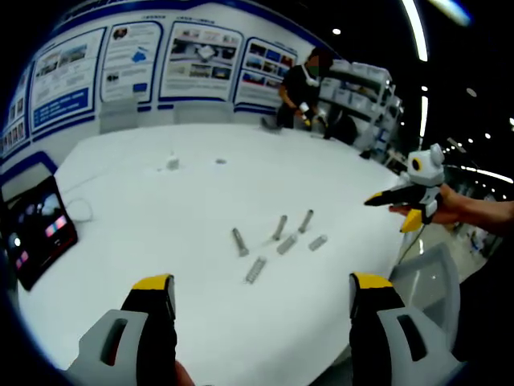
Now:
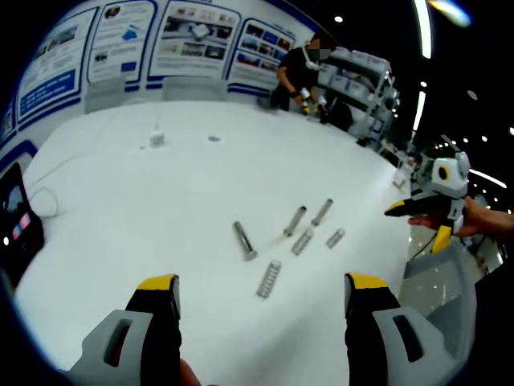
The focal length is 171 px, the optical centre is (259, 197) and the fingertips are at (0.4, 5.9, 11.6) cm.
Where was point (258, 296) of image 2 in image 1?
[245, 282]
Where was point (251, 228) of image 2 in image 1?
[247, 233]
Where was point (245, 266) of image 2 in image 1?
[238, 262]
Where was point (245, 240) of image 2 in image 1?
[240, 241]
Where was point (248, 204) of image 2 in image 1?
[245, 216]
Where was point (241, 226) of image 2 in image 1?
[238, 232]
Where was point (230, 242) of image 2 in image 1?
[228, 243]
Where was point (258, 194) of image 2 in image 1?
[254, 207]
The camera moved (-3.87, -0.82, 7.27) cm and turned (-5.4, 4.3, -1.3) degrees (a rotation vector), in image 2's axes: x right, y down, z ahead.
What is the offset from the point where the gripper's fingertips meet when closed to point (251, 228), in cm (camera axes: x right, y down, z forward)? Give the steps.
Match in image 1: (247, 233)
Lens distortion: too large to triangulate
Depth ≈ 25.5 cm
Right of the camera = (x - centre x) · depth / focal length = (251 - 259) · 25.5 / 171 = -1.2 cm
Down from the camera = (y - centre y) · depth / focal length = (228 - 197) · 25.5 / 171 = 4.6 cm
Offset = (right, down, depth) - fingertips = (-1.2, 4.6, 25.5) - (0.4, 5.9, 11.6) = (-1.6, -1.3, 13.9) cm
Between the fingers? no
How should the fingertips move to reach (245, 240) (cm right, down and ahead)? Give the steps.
Match in image 1: (240, 241)
Lens distortion: too large to triangulate
Depth ≈ 21.9 cm
Right of the camera = (x - centre x) · depth / focal length = (245 - 259) · 21.9 / 171 = -1.8 cm
Down from the camera = (y - centre y) · depth / focal length = (240 - 197) · 21.9 / 171 = 5.5 cm
Offset = (right, down, depth) - fingertips = (-1.8, 5.5, 21.9) - (0.4, 5.9, 11.6) = (-2.2, -0.4, 10.3) cm
Between the fingers? no
